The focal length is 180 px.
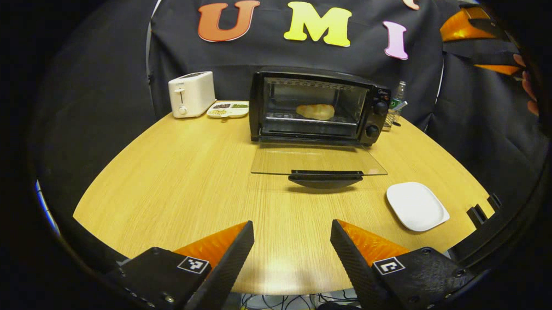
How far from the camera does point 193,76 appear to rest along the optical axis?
0.496 m

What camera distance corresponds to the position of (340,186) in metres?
0.274

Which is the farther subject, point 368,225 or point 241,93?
point 241,93

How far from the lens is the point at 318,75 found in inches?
12.30

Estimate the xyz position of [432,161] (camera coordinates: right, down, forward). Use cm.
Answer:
(45.4, 2.4, 36.1)

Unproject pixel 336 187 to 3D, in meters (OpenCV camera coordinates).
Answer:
(0.100, 0.063, 0.276)

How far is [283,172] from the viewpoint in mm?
333

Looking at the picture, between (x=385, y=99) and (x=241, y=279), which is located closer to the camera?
(x=241, y=279)

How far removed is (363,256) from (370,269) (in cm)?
1.6

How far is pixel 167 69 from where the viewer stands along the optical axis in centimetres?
65.3

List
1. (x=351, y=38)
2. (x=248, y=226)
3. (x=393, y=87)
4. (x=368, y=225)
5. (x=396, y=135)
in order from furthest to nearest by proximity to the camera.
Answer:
1. (x=393, y=87)
2. (x=351, y=38)
3. (x=396, y=135)
4. (x=368, y=225)
5. (x=248, y=226)

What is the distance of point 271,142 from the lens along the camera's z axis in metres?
0.413

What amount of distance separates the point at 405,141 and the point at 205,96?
2.345 feet

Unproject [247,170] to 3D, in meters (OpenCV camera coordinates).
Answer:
(-0.056, 0.033, 0.336)

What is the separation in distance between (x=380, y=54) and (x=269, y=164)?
84.3 cm

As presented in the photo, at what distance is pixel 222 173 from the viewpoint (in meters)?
0.321

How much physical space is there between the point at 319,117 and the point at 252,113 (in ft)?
0.515

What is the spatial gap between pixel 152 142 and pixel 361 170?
53.6cm

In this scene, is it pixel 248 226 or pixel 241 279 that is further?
pixel 241 279

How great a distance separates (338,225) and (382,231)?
6.12 inches

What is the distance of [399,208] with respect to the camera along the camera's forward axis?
0.233 m

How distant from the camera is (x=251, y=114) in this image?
369 mm

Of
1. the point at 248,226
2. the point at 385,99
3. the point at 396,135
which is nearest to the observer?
the point at 248,226
